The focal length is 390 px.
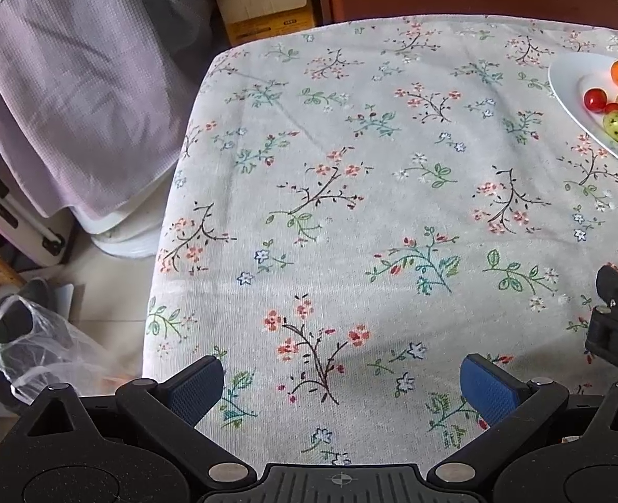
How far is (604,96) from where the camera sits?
24.3 cm

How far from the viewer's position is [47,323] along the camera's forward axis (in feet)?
1.502

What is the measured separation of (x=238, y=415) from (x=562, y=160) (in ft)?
0.899

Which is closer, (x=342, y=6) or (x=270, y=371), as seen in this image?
(x=270, y=371)

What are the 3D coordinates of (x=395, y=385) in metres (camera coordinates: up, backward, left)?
(-0.064, -0.173, -0.040)

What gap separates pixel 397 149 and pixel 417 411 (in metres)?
0.179

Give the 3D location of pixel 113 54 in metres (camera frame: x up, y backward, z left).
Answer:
(0.255, -0.412, 0.259)

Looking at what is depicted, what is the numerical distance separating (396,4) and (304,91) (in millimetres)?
160

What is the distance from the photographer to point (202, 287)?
221 mm

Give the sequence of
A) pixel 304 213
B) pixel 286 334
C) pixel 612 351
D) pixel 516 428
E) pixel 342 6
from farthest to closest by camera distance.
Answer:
pixel 342 6
pixel 304 213
pixel 286 334
pixel 612 351
pixel 516 428

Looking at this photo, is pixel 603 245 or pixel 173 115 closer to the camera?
pixel 603 245

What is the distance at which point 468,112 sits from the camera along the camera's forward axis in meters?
0.274

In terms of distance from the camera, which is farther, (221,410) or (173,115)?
(173,115)

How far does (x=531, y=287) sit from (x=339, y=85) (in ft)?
0.768

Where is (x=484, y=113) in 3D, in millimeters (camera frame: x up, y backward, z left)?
(110, -269, -136)

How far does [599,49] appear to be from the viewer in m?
0.320

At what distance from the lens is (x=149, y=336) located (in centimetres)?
20.9

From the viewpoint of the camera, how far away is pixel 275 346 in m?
0.194

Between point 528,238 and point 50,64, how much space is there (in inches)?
21.77

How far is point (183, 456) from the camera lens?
0.066 meters

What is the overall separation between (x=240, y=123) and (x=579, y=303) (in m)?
0.280

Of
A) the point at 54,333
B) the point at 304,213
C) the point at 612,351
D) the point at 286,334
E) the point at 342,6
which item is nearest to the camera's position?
the point at 612,351

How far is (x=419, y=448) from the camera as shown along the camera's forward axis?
6.05 inches
